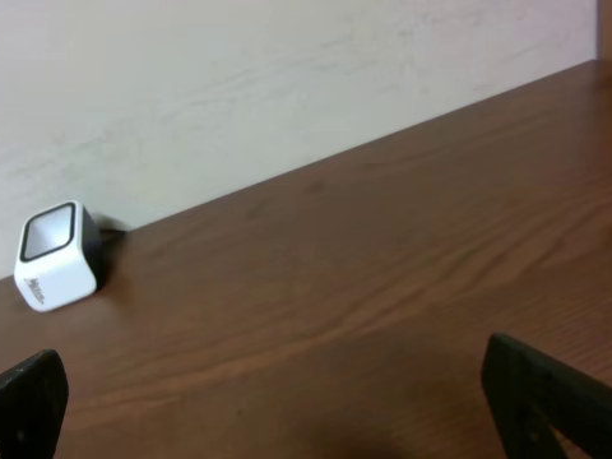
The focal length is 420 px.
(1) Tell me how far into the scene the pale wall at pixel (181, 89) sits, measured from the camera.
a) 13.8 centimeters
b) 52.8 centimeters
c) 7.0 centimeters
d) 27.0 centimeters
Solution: b
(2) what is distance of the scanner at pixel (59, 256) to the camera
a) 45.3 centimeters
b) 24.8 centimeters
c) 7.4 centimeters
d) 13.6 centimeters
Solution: a
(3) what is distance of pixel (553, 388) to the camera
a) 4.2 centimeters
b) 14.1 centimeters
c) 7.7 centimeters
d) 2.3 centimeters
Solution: c
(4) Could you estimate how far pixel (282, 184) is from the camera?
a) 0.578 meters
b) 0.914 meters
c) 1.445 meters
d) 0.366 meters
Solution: a
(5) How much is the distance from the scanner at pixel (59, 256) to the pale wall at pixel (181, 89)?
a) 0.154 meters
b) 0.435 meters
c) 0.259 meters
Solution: c
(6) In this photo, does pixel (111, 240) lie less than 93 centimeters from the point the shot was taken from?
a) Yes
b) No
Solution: a
